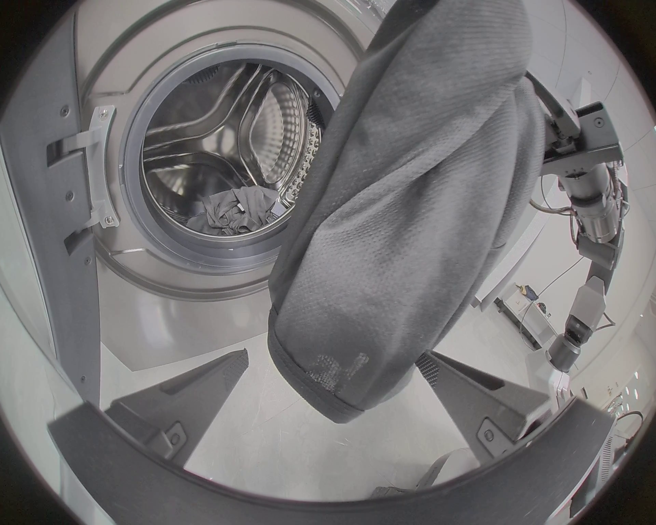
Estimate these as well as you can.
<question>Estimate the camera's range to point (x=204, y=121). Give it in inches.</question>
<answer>11 inches.</answer>
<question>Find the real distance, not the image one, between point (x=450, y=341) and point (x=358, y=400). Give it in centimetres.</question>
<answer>114 centimetres.</answer>
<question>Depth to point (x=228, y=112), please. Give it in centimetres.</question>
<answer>31 centimetres.</answer>
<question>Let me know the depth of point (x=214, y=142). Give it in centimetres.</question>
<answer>34 centimetres.</answer>
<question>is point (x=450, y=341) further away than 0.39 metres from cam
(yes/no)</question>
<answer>Yes.</answer>
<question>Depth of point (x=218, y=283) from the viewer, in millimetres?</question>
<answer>285 millimetres.</answer>
